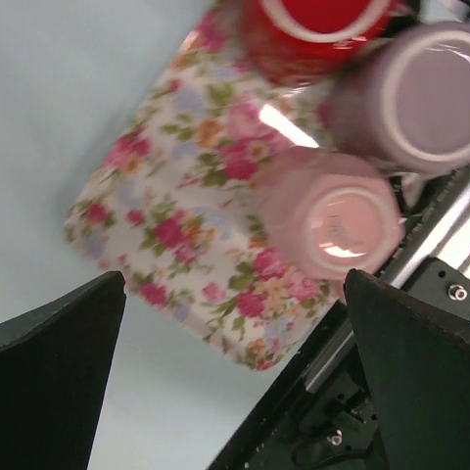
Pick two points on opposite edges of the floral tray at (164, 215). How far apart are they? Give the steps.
True size ≈ 21.8 cm
Edge pixels: (163, 311), (319, 84)
Size in the image = sqrt((319 - 163)^2 + (311 - 84)^2) = 275 px
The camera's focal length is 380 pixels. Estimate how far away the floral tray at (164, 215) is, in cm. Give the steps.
Distance from the camera = focal length * true size / size in the image = 380 * 21.8 / 275 = 30.1 cm
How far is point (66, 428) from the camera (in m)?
0.100
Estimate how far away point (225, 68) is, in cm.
28.5
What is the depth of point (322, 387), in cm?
35.0
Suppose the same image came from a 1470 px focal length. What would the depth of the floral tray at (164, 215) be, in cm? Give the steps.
Distance from the camera = focal length * true size / size in the image = 1470 * 21.8 / 275 = 116.5 cm
